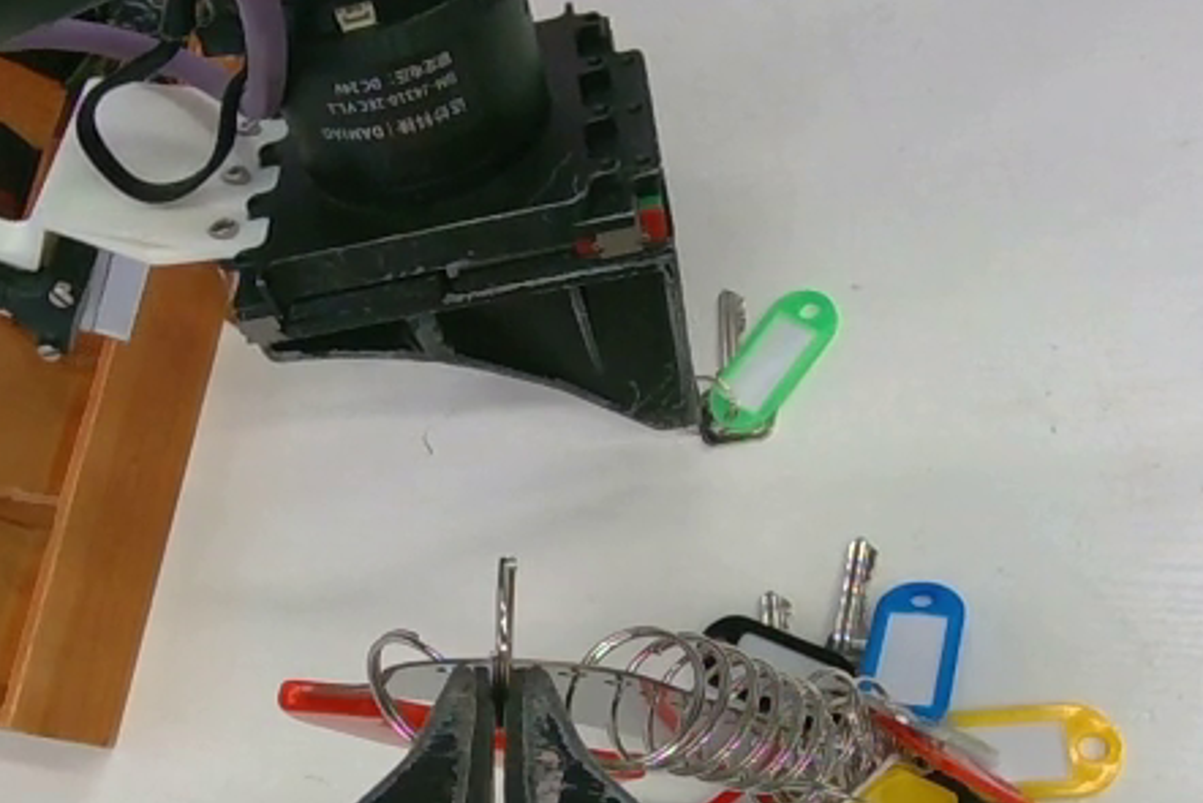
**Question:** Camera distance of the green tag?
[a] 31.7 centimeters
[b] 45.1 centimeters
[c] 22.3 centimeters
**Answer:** [a] 31.7 centimeters

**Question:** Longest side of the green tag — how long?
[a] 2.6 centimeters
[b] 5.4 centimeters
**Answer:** [b] 5.4 centimeters

